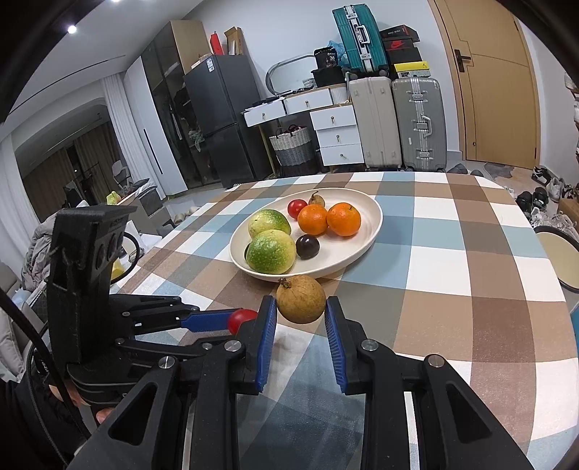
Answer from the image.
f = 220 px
(1) What's the distance to the point at <384, 78> from the camera position? Give it in centimeters.
Solution: 109 cm
(2) How far into the scene is the point at <273, 150>, counting from the camera? Give it in centimeters.
Solution: 202 cm
(3) Is the point at <403, 168> or is the point at <371, 320> the farther one from the camera?
Solution: the point at <403, 168>
(4) Need to know if the point at <418, 386> is further from the camera than the point at <346, 195>.
Solution: no
(5) the camera and the point at <190, 126> more than 140 cm apart?
Solution: yes
